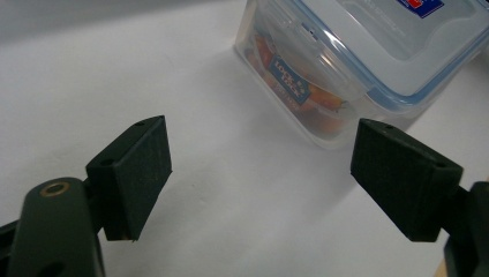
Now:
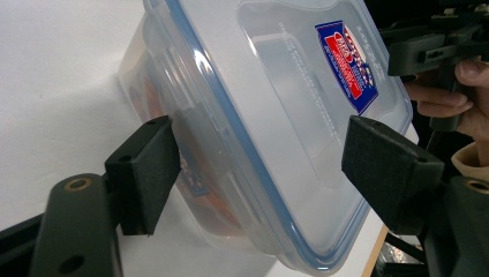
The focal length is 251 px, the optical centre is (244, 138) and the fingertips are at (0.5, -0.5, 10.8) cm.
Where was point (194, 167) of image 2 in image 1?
[297, 78]
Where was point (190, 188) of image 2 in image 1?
[297, 100]
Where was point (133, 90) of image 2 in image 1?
[247, 50]
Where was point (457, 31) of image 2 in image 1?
out of view
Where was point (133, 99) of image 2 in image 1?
[247, 57]
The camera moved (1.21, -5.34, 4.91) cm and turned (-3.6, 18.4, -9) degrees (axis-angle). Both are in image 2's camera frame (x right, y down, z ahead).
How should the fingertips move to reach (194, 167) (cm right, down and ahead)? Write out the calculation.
Same point in image 1: (297, 78)
Lens distortion: small
Without the rotation = (297, 78) rotated by (3.6, -18.4, 9) degrees = (226, 65)
Parallax in y = 65 - 167 = -102 px
Pixels from centre = 65 - 138 = -73 px
Depth = (focal length * move down - pixels from centre * move ahead) / parallax = (251 * (-5.34) - (-73) * 4.91) / (-102) = (-1340.34 - (-358.43)) / (-102) = -981.91 / (-102) = 9.6 cm
Right of the camera = (x - centre x) * depth / focal length = (194 - 244) * 9.6 / 251 = -1.9 cm
Down from the camera = (y - centre y) * depth / focal length = (167 - 138) * 9.6 / 251 = 1.1 cm
From the fingertips = (right, down, depth) - fingertips = (-1.9, 1.1, 9.6) - (0.5, -0.5, 10.8) = (-2.4, 1.6, -1.2) cm
Between the fingers? maybe
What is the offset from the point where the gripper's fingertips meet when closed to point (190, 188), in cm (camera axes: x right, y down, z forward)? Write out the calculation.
Same point in image 1: (297, 100)
Lens distortion: small
Without the rotation = (297, 100) rotated by (3.6, -18.4, 9) degrees = (222, 87)
Parallax in y = 87 - 188 = -101 px
Pixels from centre = 87 - 138 = -51 px
Depth = (focal length * move down - pixels from centre * move ahead) / parallax = (251 * (-5.34) - (-51) * 4.91) / (-101) = (-1340.34 - (-250.41)) / (-101) = -1089.93 / (-101) = 10.8 cm
Right of the camera = (x - centre x) * depth / focal length = (190 - 244) * 10.8 / 251 = -2.3 cm
Down from the camera = (y - centre y) * depth / focal length = (188 - 138) * 10.8 / 251 = 2.2 cm
From the fingertips = (right, down, depth) - fingertips = (-2.3, 2.2, 10.8) - (0.5, -0.5, 10.8) = (-2.8, 2.7, 0.0) cm
Between the fingers? no
